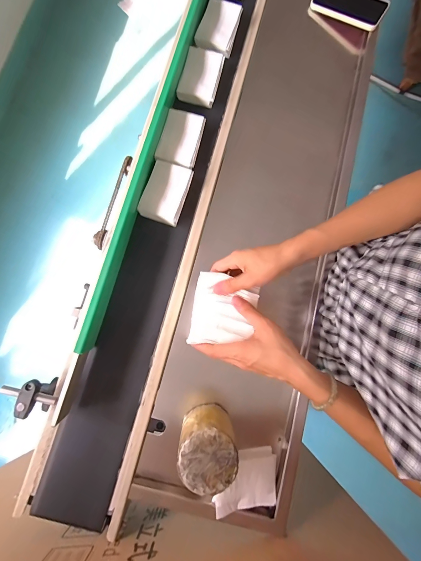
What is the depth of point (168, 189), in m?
0.50
